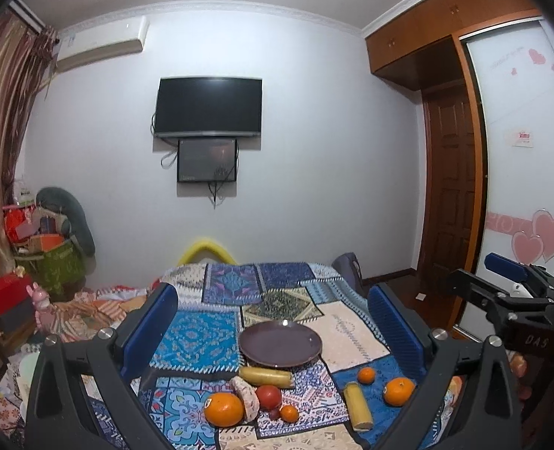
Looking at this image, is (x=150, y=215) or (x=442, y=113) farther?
(x=442, y=113)

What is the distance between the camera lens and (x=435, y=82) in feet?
4.855

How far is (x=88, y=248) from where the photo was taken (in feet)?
3.952

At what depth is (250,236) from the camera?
1.633 metres

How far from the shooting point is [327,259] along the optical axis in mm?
1851

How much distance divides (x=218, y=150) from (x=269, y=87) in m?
0.628

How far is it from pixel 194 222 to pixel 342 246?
46.71 inches

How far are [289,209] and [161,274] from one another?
106.1 cm

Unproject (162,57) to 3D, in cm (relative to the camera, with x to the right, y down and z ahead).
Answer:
(-84.3, -123.1, 119.9)

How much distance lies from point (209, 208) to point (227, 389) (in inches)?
51.12

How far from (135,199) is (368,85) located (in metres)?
2.142

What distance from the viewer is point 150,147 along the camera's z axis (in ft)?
4.354

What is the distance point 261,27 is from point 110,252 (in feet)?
6.912

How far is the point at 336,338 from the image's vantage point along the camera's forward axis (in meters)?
0.522

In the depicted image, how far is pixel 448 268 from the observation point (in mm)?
1736

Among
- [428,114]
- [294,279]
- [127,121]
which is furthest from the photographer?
[428,114]

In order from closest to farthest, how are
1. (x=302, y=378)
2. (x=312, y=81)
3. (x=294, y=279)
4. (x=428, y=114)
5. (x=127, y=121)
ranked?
(x=302, y=378) → (x=294, y=279) → (x=127, y=121) → (x=312, y=81) → (x=428, y=114)

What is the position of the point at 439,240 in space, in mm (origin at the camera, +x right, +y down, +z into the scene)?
(1596, 159, 1853)

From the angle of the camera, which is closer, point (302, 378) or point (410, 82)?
point (302, 378)

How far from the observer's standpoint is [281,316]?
25.05 inches

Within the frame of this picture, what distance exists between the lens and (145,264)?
144.0cm

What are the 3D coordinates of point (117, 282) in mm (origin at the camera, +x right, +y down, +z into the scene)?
(-1200, 445, 1392)

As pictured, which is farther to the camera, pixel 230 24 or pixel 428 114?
pixel 428 114
